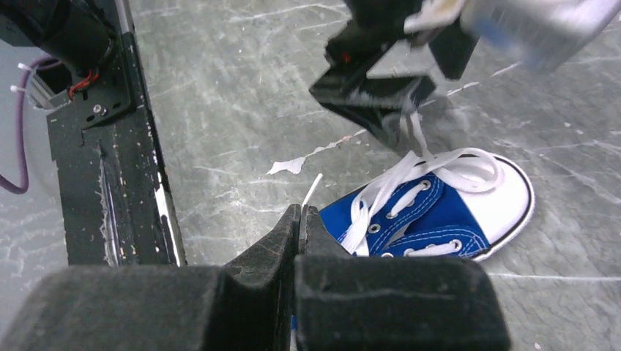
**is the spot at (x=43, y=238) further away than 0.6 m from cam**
No

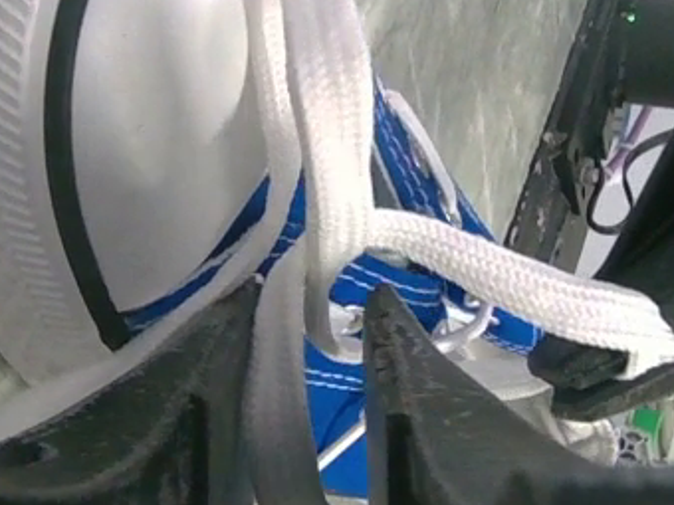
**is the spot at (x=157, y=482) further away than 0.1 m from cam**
No

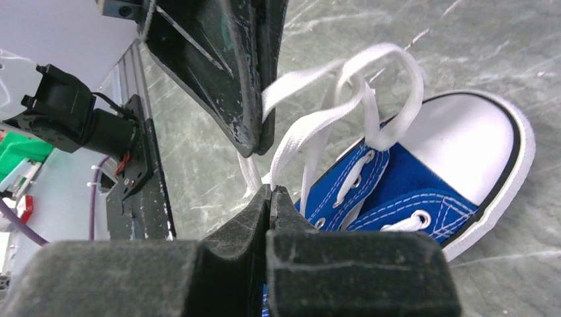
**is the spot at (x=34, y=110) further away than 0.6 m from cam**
No

